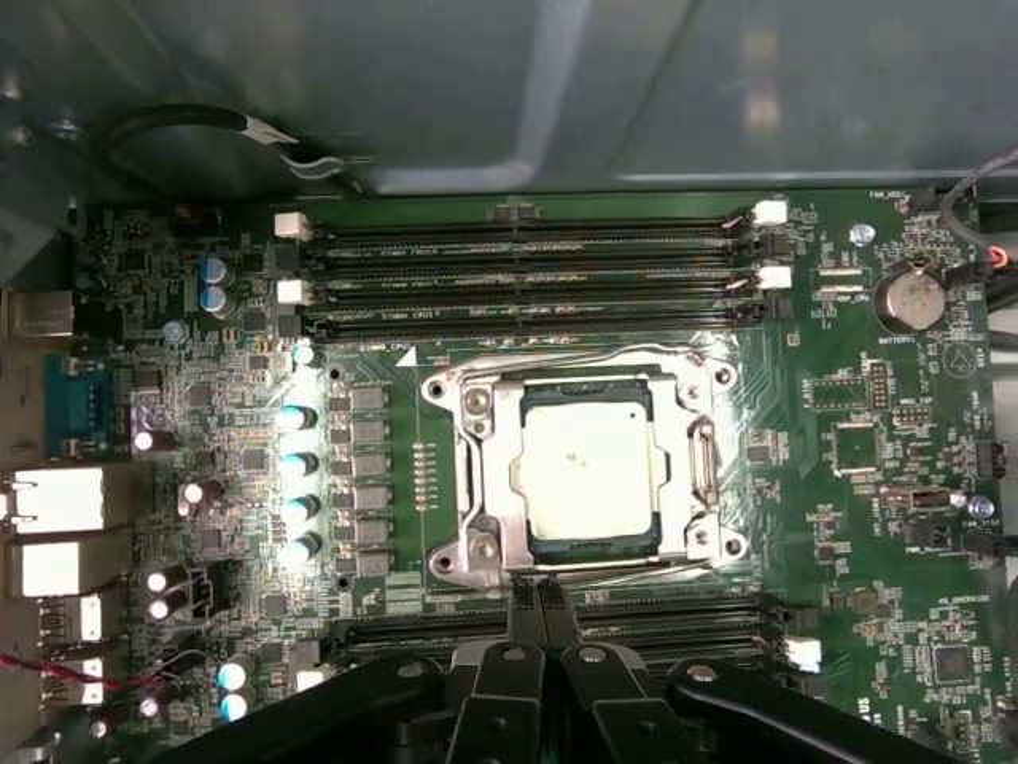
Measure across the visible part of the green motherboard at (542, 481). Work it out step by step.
Real size ≈ 28.0 cm
Edges: (157, 488), (1000, 473)
Size in pixels = √((1000 − 157)² + (488 − 473)²) = 843 px
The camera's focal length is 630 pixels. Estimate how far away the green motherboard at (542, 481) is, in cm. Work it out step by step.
Distance from the camera = focal length × real size ÷ size in pixels = 630 × 28.0 ÷ 843 = 20.9 cm
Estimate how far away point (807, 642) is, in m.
0.191
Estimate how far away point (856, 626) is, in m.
0.211
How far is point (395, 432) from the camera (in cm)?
20.5
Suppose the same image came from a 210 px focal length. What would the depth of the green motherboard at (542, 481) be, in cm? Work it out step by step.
Distance from the camera = focal length × real size ÷ size in pixels = 210 × 28.0 ÷ 843 = 7.0 cm
